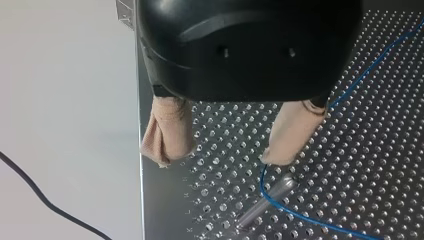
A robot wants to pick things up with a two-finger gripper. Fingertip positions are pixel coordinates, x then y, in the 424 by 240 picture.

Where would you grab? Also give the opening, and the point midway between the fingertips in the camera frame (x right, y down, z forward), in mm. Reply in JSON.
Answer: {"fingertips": [[251, 210], [301, 175]], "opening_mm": 55, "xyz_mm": [51, 51, 249]}

